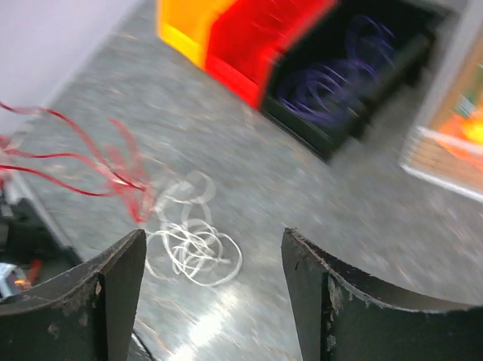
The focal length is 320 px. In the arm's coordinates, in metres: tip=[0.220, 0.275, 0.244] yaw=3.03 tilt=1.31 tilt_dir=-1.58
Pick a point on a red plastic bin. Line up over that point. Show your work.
Red plastic bin: at (254, 30)
Spot straight below the gripper: (290, 294)
Offset right in the image ~ -0.010 m
Offset up in the image ~ 0.368 m
Image right, in the arm's axes = (cos(yaw), sin(yaw)) = (cos(3.03), sin(3.03)) = (-0.994, 0.111)
Image up, in the arm's axes = (-sin(yaw), cos(yaw)) = (-0.111, -0.994)
Move = offset right * image right + offset up * image up = -0.010 * (-0.994, 0.111) + 0.368 * (-0.111, -0.994) = (-0.031, -0.367) m
Target = tip + move = (0.220, 0.275) + (-0.031, -0.367) = (0.189, -0.092) m
Distance to move = sqrt((-0.031)**2 + (-0.367)**2) = 0.368 m
Lined up before the move (within 0.02 m)? 0.368 >= 0.02, so no
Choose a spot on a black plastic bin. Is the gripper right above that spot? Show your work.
Black plastic bin: at (412, 21)
Spot straight below the gripper: (290, 294)
Offset right in the image ~ 0.167 m
Offset up in the image ~ 0.264 m
Image right, in the arm's axes = (cos(yaw), sin(yaw)) = (cos(3.03), sin(3.03)) = (-0.994, 0.111)
Image up, in the arm's axes = (-sin(yaw), cos(yaw)) = (-0.111, -0.994)
Move = offset right * image right + offset up * image up = 0.167 * (-0.994, 0.111) + 0.264 * (-0.111, -0.994) = (-0.195, -0.244) m
Target = tip + move = (0.220, 0.275) + (-0.195, -0.244) = (0.025, 0.031) m
Distance to move = sqrt((-0.195)**2 + (-0.244)**2) = 0.312 m
Lined up (within 0.02 m)? 0.312 >= 0.02, so no
